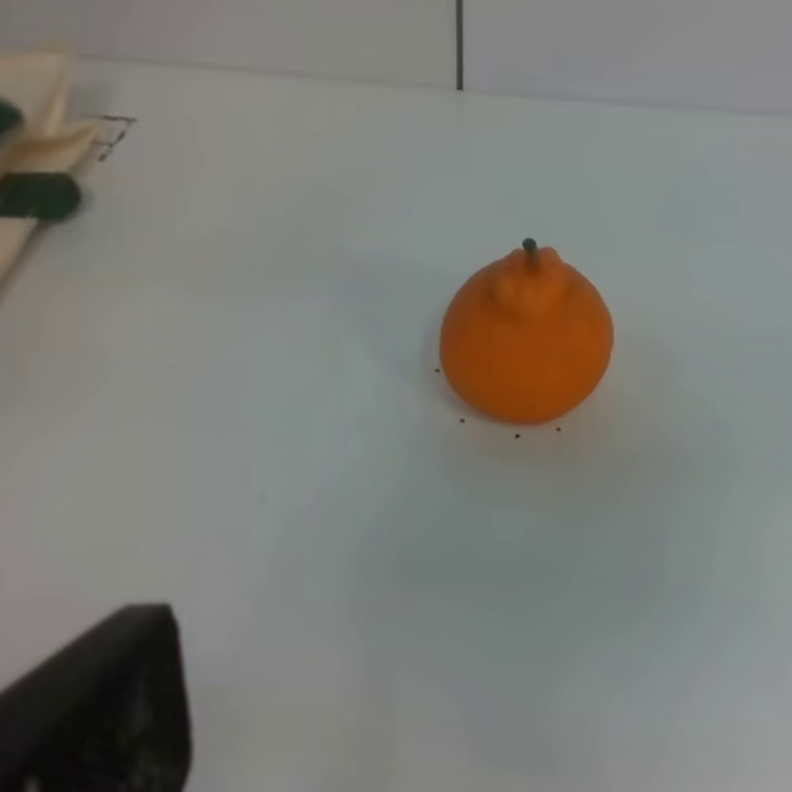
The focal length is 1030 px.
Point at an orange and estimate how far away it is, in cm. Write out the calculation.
Pixel: (526, 340)
Edge pixels: (466, 409), (582, 275)
Size in pixels = √((582 - 466)² + (409 - 275)²) = 177 px
Real size ≈ 8.3 cm
Distance = focal length · real size / size in pixels = 1030 · 8.3 / 177 = 48.3 cm
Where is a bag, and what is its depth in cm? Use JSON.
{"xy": [22, 134], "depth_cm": 61.2}
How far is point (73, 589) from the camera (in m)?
0.435
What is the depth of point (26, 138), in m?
0.614
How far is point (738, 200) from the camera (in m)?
0.642
